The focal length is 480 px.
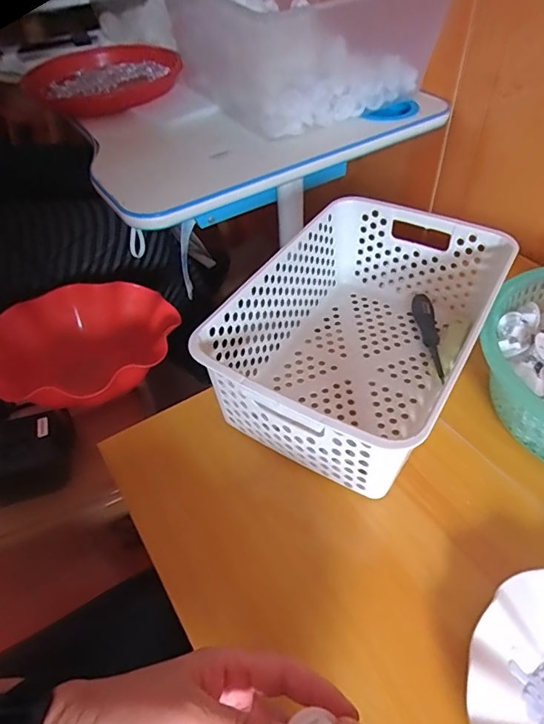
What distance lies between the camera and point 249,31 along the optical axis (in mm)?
531

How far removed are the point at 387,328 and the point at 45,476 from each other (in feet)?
1.349

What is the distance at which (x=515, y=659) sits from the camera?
328 mm

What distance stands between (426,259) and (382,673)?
42.0 centimetres

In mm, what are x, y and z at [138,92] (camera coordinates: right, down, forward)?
(-201, -407, 725)

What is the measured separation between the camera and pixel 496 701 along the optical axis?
1.012 feet

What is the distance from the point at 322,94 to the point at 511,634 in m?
0.602

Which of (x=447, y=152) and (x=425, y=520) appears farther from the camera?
(x=447, y=152)

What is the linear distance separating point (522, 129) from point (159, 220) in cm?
48.4

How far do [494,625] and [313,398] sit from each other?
24.6cm

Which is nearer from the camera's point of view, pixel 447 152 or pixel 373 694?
pixel 373 694

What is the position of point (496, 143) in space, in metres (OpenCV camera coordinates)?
(0.308, -0.300, 0.659)

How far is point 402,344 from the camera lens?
55.1 cm

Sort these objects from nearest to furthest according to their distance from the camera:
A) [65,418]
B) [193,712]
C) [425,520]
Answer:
[193,712] < [425,520] < [65,418]

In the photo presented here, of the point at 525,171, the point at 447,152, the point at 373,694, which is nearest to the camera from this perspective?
the point at 373,694

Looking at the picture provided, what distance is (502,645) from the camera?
0.330m

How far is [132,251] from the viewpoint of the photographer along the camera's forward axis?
0.727 metres

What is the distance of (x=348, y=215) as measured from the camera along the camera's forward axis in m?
0.566

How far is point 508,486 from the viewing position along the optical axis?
1.392 feet

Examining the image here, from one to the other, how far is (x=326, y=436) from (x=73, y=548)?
1.066 feet

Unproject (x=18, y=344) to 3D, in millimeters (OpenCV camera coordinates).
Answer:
(-318, -22, 603)

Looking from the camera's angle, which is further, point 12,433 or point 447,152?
point 447,152

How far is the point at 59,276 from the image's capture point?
0.697 metres
